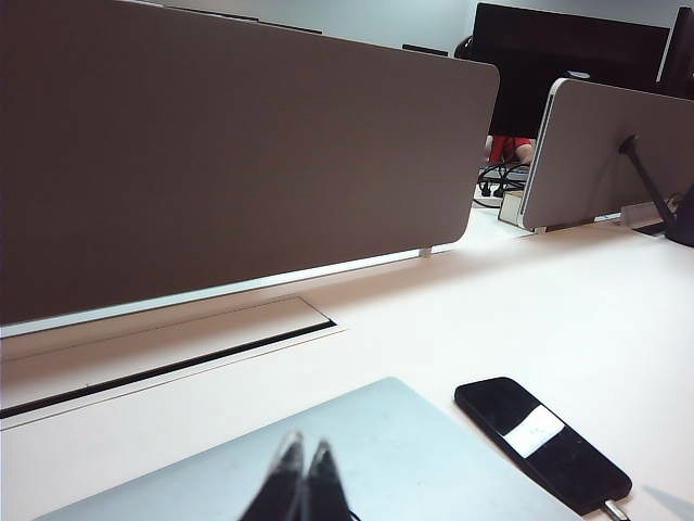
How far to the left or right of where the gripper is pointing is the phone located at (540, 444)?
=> Right 176 mm.
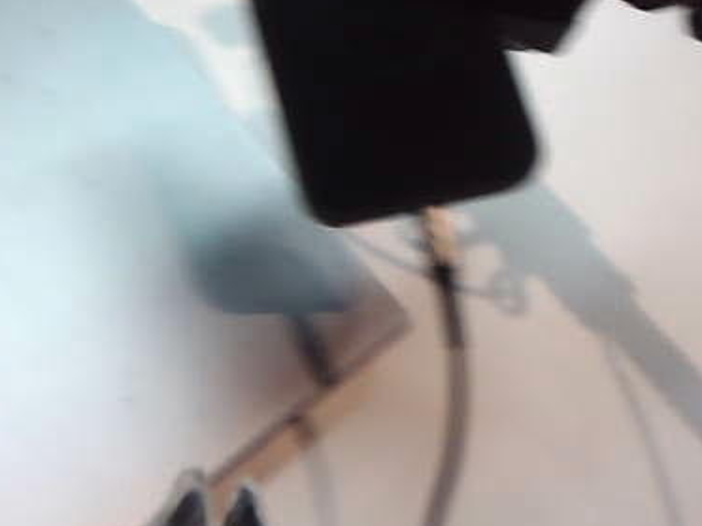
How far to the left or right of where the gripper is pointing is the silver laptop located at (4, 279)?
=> Left 88 mm.
